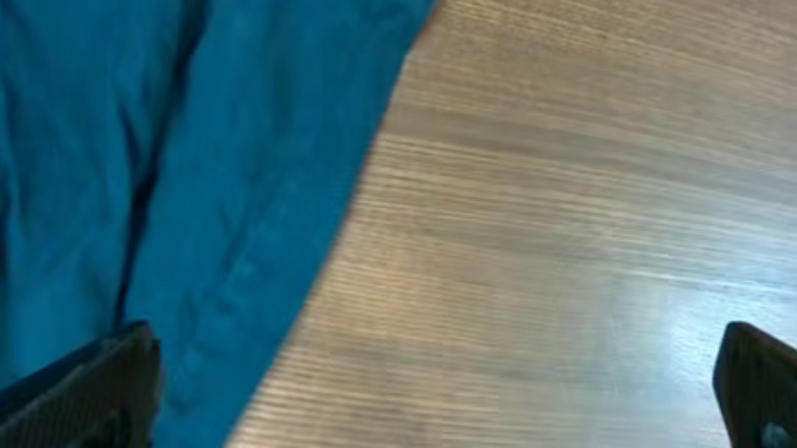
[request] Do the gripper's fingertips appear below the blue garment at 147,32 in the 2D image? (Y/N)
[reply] Y.
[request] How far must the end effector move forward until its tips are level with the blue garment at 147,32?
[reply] 12.1 centimeters.
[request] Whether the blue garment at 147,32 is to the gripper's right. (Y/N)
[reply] N.
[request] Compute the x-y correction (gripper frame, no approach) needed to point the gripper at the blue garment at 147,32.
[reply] 10.1 centimeters to the left; 2.2 centimeters up.
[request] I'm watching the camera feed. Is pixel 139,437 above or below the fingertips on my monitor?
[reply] Below.
